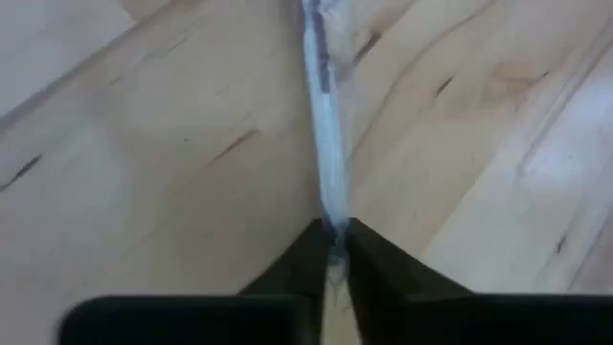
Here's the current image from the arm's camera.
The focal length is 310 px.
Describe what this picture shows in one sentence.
A blurry view from a gripper shows a slender pale blue-white object between the tips of its dark jaws, above a light wood-grain surface with darker streaks.
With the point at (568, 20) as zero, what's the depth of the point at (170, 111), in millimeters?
-74 mm
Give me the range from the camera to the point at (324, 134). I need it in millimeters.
106 mm
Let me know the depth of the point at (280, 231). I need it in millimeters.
109 mm
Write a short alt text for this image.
Dark gripper jaws at one end of a thin, pale object over a light wooden surface.
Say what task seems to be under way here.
The gripper seems to be grasping or holding a thin, pale object by one end.
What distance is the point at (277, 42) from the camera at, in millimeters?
105 mm
